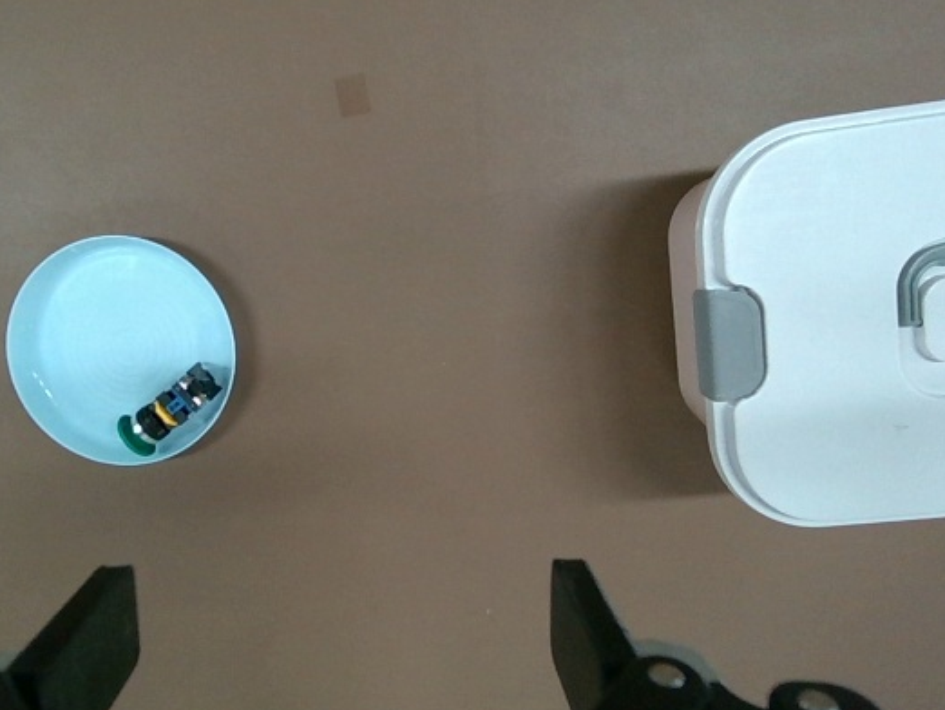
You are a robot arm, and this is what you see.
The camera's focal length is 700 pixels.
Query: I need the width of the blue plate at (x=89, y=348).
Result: 18.6 cm.
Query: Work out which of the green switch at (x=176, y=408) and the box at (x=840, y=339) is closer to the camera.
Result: The box.
